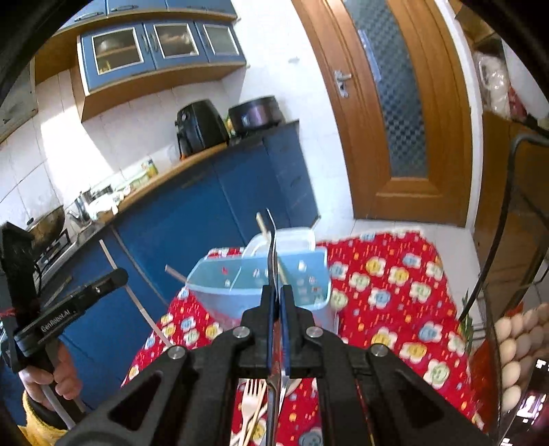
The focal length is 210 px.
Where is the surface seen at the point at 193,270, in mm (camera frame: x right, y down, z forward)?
(-125, 50, 303)

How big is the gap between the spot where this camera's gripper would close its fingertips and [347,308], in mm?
242

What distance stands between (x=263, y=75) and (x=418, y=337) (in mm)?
1608

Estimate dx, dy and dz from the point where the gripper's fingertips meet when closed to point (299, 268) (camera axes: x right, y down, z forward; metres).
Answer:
(0.031, 0.003, 0.145)

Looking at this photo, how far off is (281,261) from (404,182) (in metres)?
1.24

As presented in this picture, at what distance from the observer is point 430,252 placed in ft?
1.09

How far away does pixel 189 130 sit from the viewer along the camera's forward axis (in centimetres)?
91.9

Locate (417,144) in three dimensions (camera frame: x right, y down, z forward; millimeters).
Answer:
(842, -555, 942)

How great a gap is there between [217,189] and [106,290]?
2.457 ft

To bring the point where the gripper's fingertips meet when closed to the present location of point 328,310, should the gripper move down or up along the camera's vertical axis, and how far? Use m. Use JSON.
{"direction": "down", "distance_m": 0.051}

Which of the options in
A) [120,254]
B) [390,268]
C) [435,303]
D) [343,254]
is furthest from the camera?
[120,254]

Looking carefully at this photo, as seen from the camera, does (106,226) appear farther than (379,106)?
No

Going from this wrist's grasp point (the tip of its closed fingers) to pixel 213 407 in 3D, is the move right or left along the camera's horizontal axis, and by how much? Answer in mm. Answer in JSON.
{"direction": "left", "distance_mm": 19}

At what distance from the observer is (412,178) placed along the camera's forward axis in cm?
108.5

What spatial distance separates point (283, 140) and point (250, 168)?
0.38 metres

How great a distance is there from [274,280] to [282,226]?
116.0 cm

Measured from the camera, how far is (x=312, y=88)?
107.4 centimetres

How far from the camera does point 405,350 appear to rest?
215 millimetres

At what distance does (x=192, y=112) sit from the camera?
0.86 m

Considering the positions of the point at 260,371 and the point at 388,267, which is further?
the point at 388,267

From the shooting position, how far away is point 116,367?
0.49 meters

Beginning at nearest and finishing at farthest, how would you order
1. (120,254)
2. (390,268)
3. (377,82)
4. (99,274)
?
(390,268), (99,274), (120,254), (377,82)

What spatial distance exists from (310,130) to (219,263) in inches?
50.30

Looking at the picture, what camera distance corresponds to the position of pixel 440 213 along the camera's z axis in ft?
3.53

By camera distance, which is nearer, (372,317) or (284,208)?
(372,317)

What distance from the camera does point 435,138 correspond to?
84.7 cm

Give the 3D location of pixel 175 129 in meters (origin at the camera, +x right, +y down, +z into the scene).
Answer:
(-0.642, -0.700, 1.108)
